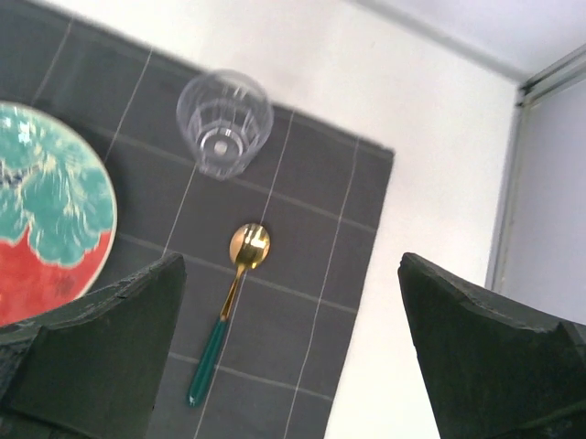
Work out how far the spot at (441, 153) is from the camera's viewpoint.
Around 18.7 inches.
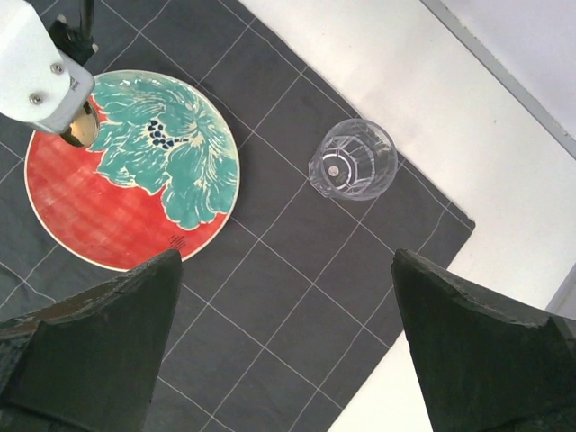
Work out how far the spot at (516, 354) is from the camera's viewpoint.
Around 2.7 inches.
